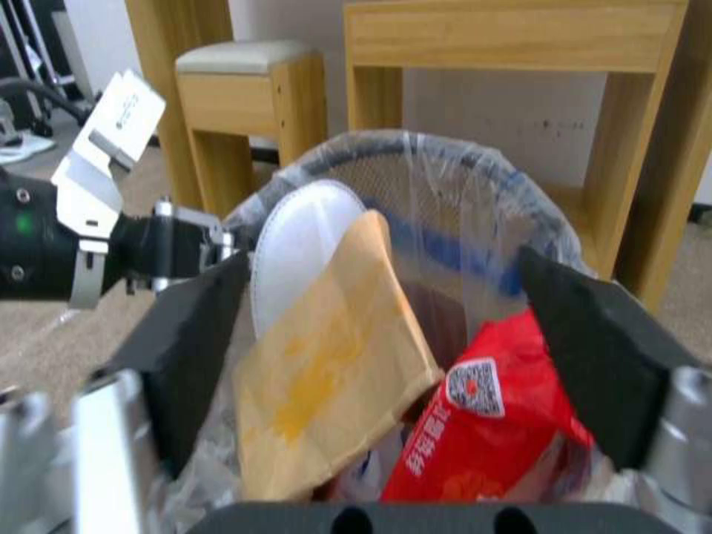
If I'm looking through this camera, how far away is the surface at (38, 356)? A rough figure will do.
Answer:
roughly 86 centimeters
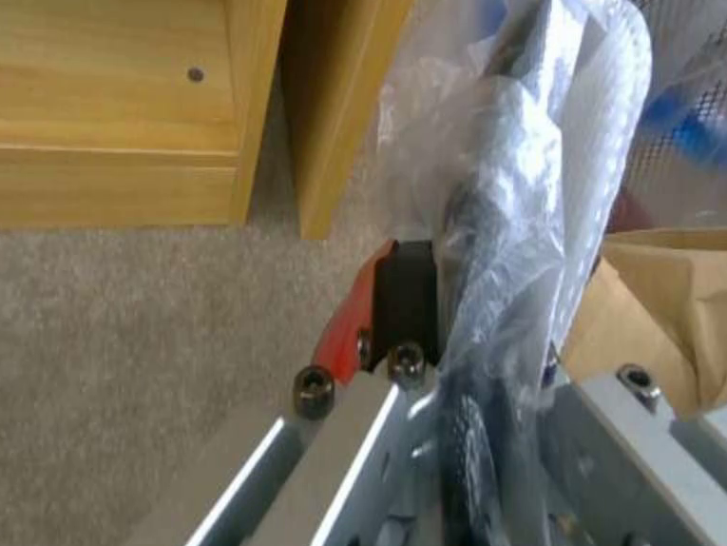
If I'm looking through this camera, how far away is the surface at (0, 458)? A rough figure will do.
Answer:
roughly 36 centimeters
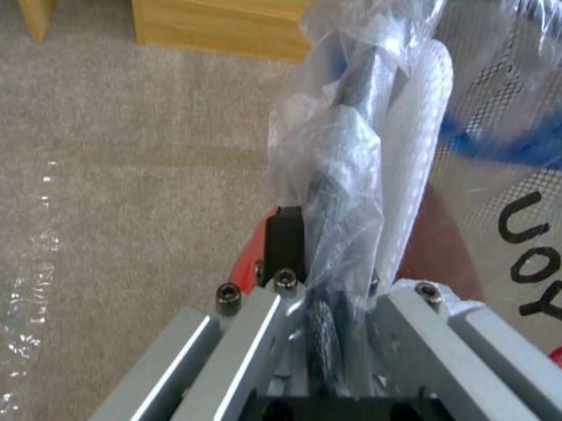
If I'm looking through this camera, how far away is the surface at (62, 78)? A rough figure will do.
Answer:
roughly 54 centimeters
